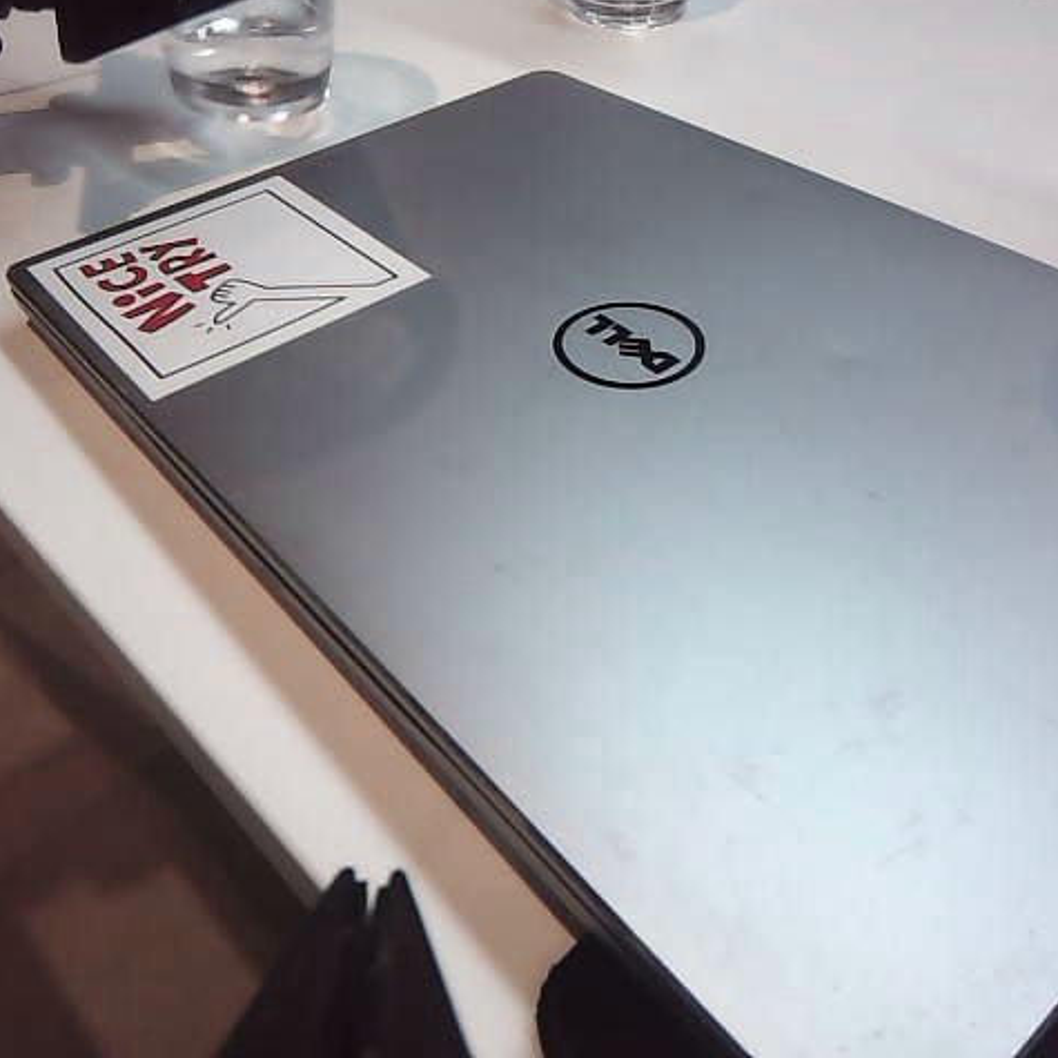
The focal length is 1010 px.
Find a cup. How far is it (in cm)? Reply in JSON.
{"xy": [248, 61], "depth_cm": 37.4}
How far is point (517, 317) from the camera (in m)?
0.279
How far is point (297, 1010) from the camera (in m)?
0.080
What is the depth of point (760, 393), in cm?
25.0
